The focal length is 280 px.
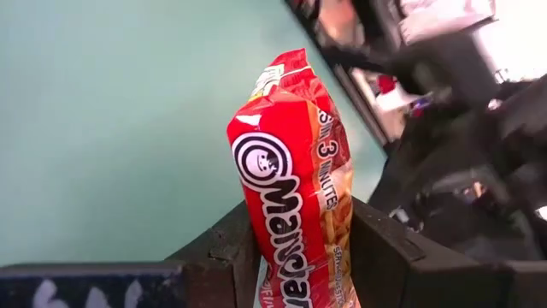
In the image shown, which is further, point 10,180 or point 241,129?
point 10,180

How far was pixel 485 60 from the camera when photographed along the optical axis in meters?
0.13

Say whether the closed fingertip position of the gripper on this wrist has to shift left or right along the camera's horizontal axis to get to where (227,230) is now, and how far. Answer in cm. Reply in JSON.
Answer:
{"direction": "left", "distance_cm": 2.3}

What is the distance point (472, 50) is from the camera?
0.433 feet

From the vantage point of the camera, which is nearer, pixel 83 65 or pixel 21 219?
pixel 21 219

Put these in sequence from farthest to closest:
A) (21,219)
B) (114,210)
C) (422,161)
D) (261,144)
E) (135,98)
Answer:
1. (422,161)
2. (135,98)
3. (114,210)
4. (21,219)
5. (261,144)

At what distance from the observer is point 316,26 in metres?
0.36

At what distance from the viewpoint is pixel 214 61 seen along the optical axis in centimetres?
19.2

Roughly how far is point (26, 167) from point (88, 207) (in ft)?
0.08

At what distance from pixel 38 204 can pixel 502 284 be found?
0.417 ft

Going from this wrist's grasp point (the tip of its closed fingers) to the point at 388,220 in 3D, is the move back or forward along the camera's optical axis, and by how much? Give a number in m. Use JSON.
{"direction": "back", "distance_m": 0.030}

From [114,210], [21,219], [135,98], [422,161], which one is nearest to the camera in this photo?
[21,219]

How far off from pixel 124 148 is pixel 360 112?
37.3 cm

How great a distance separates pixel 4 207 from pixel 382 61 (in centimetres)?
38.8

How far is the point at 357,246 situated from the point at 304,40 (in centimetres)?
30.6

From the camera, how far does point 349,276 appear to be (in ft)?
0.29

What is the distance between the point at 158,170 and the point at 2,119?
5.8 cm

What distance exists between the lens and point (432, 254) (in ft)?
0.20

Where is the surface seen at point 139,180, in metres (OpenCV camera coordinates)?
(-0.062, 0.011, 0.126)

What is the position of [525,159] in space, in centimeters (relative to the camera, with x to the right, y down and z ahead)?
(14.2, 0.2, 15.6)

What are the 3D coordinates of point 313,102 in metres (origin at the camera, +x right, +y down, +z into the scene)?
(0.009, -0.014, 0.070)

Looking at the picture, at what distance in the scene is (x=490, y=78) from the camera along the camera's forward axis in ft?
0.44

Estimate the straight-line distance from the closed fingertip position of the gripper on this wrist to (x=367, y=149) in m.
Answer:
0.33

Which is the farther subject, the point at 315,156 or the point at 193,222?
the point at 193,222

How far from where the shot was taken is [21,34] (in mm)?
106

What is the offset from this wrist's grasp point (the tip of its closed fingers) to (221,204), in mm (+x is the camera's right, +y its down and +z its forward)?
(-42, 9, 52)

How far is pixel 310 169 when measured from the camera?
0.231 ft
